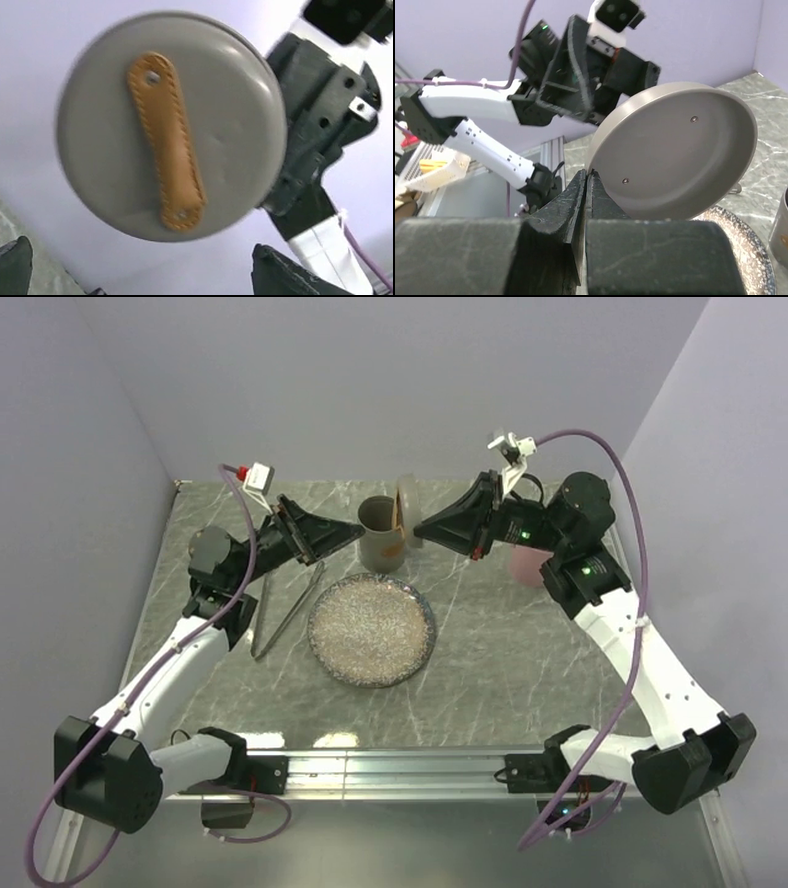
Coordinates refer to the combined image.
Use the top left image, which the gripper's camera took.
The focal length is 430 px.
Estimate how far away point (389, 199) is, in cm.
79.9
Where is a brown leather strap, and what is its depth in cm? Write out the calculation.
Pixel: (165, 140)
Edges: (146, 54), (190, 230)
Apparent size = √((190 - 146)² + (230 - 54)²) = 181 px
Real size ≈ 8.3 cm
Depth = focal length × real size / apparent size = 430 × 8.3 / 181 = 19.7 cm
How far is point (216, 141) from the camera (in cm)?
19.6
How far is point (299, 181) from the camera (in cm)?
28.7
